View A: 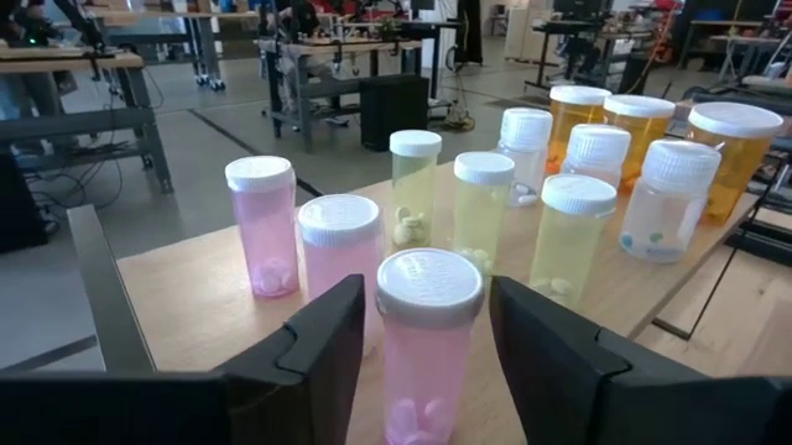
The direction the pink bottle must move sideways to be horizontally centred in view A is right.
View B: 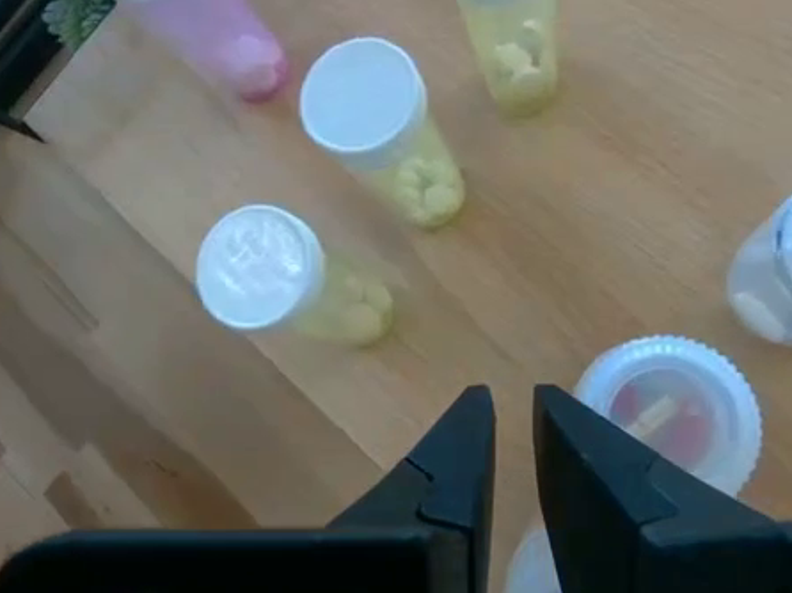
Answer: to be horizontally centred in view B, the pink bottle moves right.
